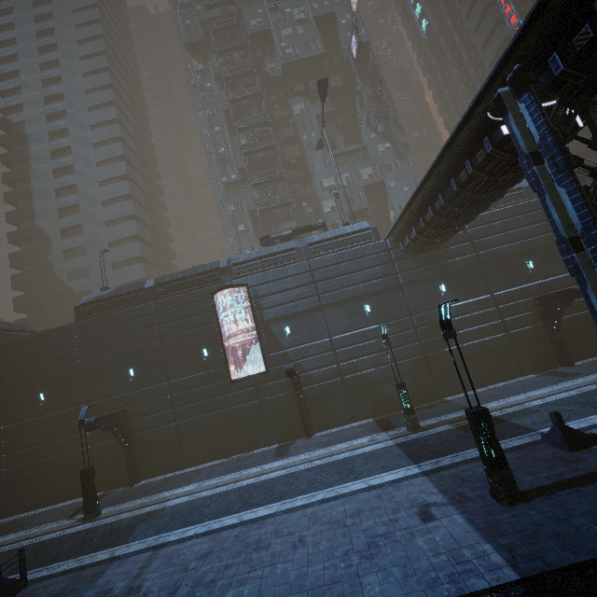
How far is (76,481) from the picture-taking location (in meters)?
20.4

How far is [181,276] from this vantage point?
23.0m

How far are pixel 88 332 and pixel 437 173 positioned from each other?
989 inches

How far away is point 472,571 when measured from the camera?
633 cm

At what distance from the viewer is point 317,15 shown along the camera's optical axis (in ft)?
132

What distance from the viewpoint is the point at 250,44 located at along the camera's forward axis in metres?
41.7

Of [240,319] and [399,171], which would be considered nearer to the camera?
[240,319]

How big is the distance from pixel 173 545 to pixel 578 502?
494 inches

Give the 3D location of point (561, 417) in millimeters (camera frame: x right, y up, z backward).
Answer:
(8756, -3966, -9953)

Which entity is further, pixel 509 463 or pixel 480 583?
pixel 509 463

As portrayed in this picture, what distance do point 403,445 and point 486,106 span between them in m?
14.4

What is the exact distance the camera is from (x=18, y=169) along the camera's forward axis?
41094mm

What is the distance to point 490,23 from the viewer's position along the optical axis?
40.3 metres

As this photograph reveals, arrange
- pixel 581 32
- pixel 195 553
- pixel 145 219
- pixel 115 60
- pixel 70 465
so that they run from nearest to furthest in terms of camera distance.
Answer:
pixel 581 32
pixel 195 553
pixel 70 465
pixel 145 219
pixel 115 60

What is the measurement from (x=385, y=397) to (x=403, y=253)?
10489 millimetres

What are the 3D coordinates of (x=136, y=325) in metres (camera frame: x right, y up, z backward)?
(-11.93, -1.96, -22.00)

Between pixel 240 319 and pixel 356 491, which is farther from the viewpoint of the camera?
pixel 240 319

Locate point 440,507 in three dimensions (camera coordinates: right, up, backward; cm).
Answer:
(416, -612, -873)

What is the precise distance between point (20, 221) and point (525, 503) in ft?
185

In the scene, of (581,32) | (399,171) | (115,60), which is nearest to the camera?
(581,32)

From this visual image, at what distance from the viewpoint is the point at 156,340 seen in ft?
71.5

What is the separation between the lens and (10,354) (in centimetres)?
2197

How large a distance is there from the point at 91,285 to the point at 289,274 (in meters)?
29.9
